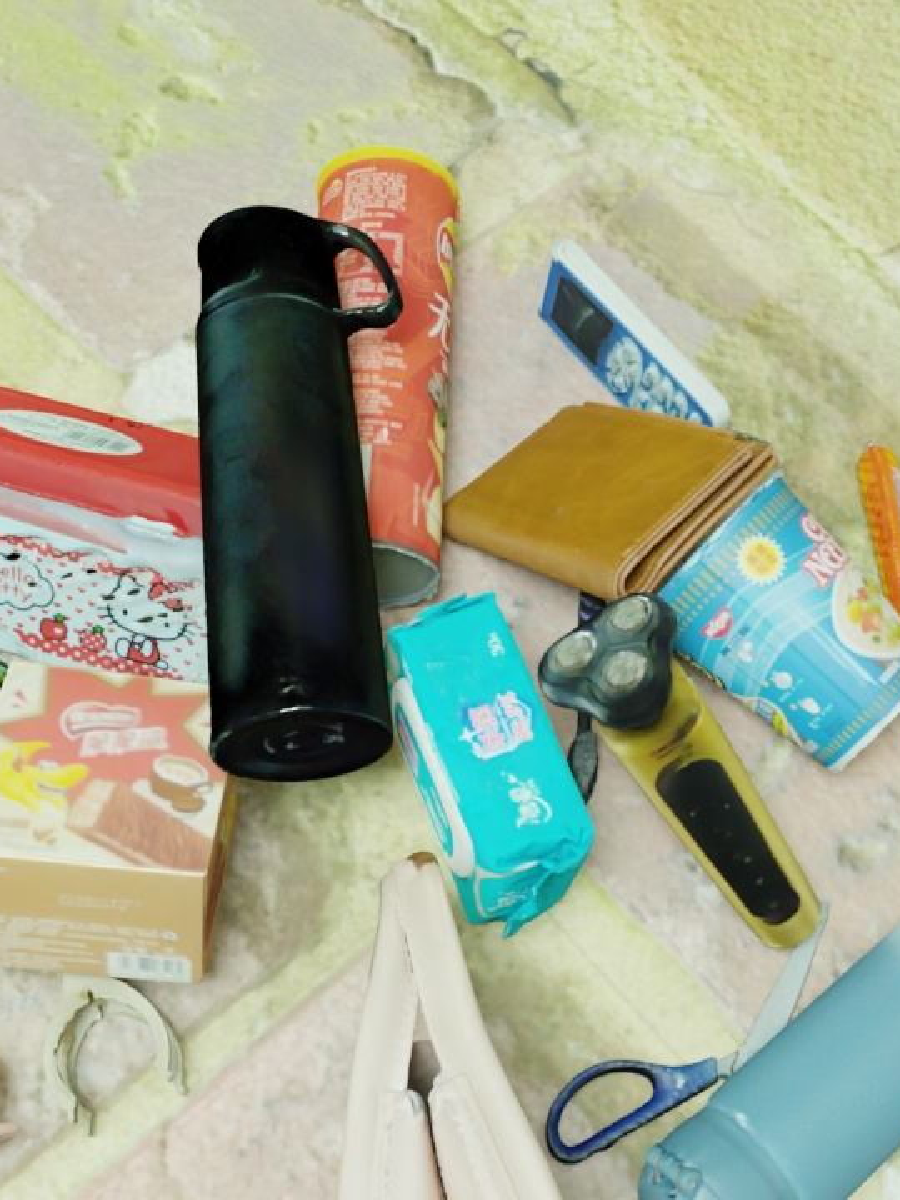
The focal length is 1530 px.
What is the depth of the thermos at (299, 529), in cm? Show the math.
Opposite edges: (295, 209), (288, 780)
True size parallel to the image plane ≈ 23.2 cm
Size in pixels = √((295 − 288)² + (780 − 209)²) = 571 px
Depth = focal length × true size ÷ size in pixels = 1530 × 23.2 ÷ 571 = 62.2 cm
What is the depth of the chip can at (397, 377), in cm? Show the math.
Opposite edges: (388, 147), (388, 607)
True size parallel to the image plane ≈ 21.6 cm
Size in pixels = 607 − 147 = 460 px
Depth = focal length × true size ÷ size in pixels = 1530 × 21.6 ÷ 460 = 71.8 cm
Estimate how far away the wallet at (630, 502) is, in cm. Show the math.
Opposite edges: (447, 500), (748, 497)
True size parallel to the image plane ≈ 13.6 cm
Size in pixels = √((748 − 447)² + (500 − 497)²) = 301 px
Depth = focal length × true size ÷ size in pixels = 1530 × 13.6 ÷ 301 = 69.1 cm
